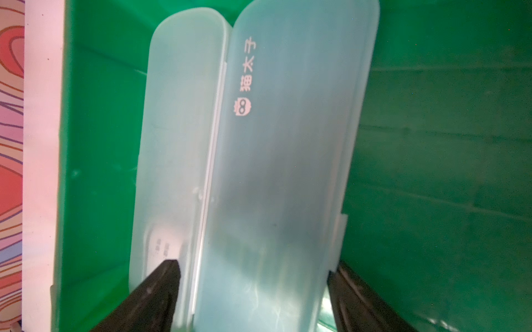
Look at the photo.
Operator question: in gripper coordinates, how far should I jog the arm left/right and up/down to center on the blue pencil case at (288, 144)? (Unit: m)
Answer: Right by 0.015 m, then up by 0.052 m
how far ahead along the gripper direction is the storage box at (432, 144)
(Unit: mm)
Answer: About 17 mm
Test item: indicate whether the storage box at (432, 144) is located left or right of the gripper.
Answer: Right
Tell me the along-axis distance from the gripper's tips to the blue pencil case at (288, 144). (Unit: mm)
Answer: About 35 mm
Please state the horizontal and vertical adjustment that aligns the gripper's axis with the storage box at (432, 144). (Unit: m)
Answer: Right by 0.077 m, then up by 0.059 m
